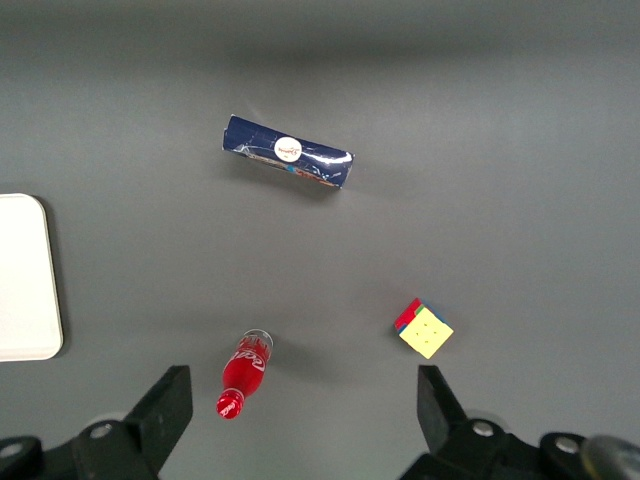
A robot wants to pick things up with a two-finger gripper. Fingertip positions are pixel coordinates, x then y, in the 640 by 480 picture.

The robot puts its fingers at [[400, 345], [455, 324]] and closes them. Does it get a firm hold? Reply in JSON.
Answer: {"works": true}

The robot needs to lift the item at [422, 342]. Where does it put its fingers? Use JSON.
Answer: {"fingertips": [[406, 344], [435, 307]]}

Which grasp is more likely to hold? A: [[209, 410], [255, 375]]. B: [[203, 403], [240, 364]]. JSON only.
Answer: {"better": "A", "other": "slips"}

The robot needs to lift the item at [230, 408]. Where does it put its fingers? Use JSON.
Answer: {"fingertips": [[215, 384], [249, 409]]}

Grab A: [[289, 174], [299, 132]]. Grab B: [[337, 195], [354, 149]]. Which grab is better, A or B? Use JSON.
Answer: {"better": "A", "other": "off_balance"}

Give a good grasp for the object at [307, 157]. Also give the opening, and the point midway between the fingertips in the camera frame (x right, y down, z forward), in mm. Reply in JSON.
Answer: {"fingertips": [[283, 173], [296, 130]], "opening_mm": 56, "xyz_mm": [-44, -112, 488]}

